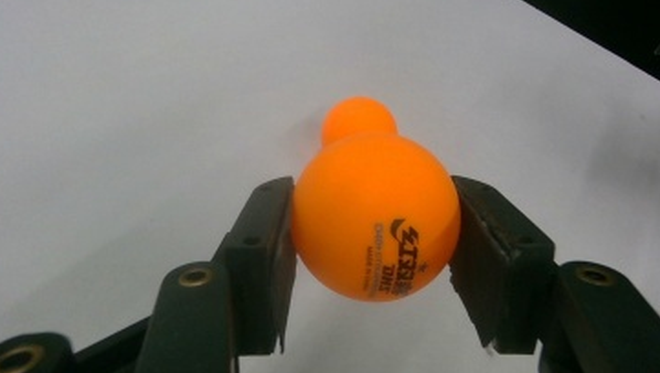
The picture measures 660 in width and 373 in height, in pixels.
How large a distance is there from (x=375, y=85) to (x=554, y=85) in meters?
0.172

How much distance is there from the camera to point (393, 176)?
0.071 m

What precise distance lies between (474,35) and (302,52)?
168 millimetres

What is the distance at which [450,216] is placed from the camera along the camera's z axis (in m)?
0.075

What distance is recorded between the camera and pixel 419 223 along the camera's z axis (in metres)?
0.069

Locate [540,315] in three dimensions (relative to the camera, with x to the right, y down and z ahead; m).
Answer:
(0.037, 0.022, 0.068)

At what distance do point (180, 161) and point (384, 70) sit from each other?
0.160m

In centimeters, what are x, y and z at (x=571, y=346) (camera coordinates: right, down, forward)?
(3.8, 2.5, 6.2)

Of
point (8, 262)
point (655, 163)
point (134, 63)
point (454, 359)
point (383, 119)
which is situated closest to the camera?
point (8, 262)

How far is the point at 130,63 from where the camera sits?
0.227 meters

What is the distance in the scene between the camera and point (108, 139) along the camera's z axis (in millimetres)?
193

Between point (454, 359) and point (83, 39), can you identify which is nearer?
point (454, 359)

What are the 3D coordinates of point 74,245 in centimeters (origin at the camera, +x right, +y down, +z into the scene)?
(-10.4, 2.4, 16.1)

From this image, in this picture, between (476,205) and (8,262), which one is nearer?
(476,205)

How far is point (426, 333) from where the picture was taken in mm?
177

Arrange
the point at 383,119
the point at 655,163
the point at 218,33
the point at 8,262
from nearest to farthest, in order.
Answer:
the point at 8,262
the point at 383,119
the point at 218,33
the point at 655,163

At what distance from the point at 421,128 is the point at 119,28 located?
197 mm

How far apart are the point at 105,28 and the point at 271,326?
0.238 metres

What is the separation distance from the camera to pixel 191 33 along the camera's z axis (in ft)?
0.835

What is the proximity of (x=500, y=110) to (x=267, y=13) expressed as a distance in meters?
0.184

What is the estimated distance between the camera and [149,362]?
0.164 ft

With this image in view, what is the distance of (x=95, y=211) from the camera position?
17.1 cm

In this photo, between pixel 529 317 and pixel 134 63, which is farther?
pixel 134 63
